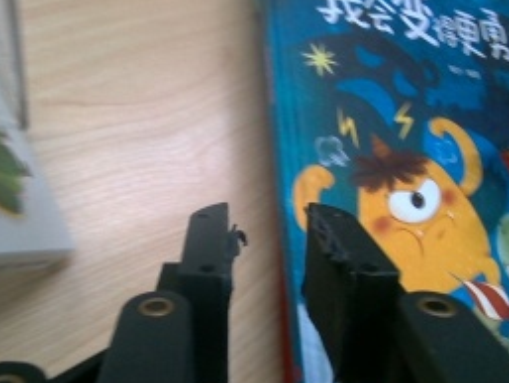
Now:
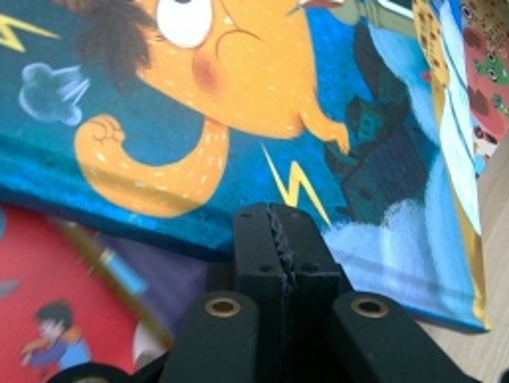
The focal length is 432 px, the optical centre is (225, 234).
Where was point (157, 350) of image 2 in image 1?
hidden
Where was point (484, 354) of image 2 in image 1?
out of view
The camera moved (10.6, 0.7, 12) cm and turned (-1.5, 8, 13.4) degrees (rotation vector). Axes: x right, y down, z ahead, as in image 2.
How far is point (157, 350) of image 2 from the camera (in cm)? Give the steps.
In image 1: hidden, so can't triangulate
Depth ≈ 11.0 cm
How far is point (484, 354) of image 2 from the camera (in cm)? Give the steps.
In image 1: out of view, so can't triangulate
Depth ≈ 17.7 cm
